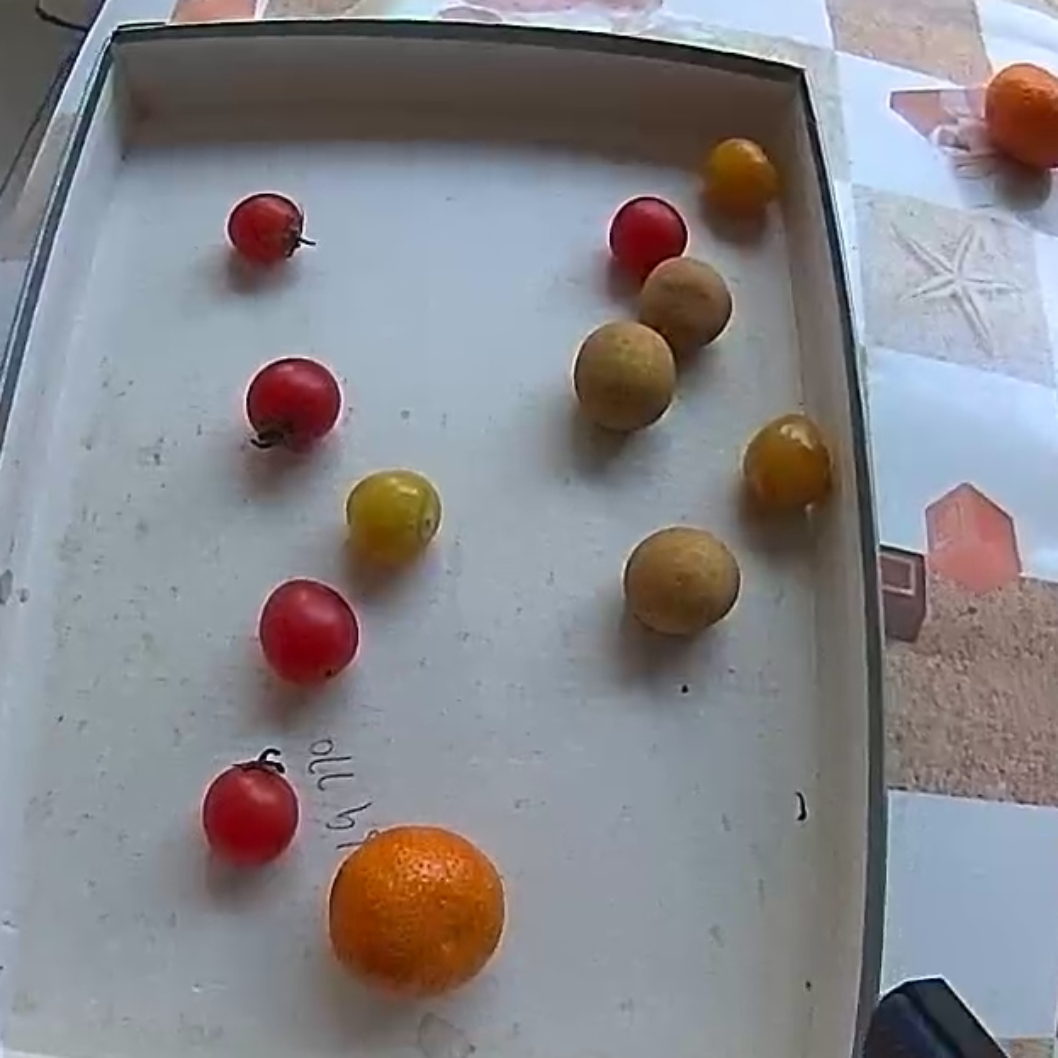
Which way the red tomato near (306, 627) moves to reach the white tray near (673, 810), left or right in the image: right.
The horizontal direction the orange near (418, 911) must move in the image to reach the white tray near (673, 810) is right.
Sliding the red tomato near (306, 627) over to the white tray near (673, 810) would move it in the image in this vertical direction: down.
